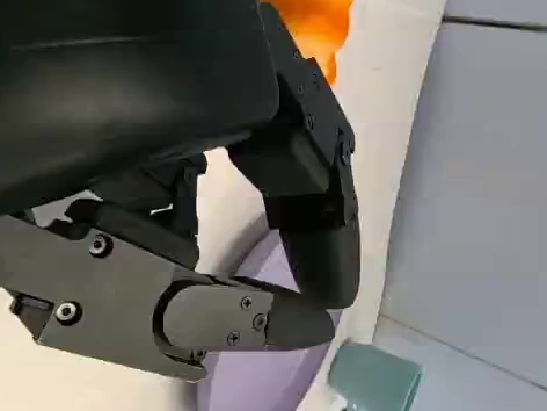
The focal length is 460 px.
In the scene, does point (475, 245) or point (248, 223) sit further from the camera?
point (475, 245)

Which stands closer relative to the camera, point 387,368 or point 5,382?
point 5,382

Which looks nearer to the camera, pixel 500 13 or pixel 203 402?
pixel 203 402

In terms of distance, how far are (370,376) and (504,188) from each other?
25.9 centimetres

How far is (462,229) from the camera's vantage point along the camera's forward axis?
536 mm

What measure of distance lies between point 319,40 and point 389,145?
0.288 metres

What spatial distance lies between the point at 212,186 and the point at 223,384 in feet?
0.499

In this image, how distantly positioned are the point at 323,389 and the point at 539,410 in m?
0.265

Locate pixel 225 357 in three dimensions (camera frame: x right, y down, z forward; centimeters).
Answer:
(-3.3, 10.5, 31.0)

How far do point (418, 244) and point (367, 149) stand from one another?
0.640ft

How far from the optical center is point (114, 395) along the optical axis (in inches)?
9.13

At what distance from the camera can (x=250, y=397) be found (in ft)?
1.181

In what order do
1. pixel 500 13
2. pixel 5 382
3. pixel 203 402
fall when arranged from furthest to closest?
1. pixel 500 13
2. pixel 203 402
3. pixel 5 382

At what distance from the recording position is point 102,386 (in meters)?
0.223

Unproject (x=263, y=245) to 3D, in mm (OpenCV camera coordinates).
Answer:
(-6, 25, 286)

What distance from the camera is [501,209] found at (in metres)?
0.505

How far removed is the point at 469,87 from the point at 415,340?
0.337m

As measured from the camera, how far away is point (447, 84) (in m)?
0.510

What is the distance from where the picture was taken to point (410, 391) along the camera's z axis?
0.513 meters

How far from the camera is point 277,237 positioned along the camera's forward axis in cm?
28.6

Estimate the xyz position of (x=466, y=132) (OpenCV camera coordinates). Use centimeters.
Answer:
(21.5, -8.1, 50.9)

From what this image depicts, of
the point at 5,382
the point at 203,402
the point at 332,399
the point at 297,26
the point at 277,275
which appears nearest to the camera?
the point at 5,382

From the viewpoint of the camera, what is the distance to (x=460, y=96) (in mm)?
504
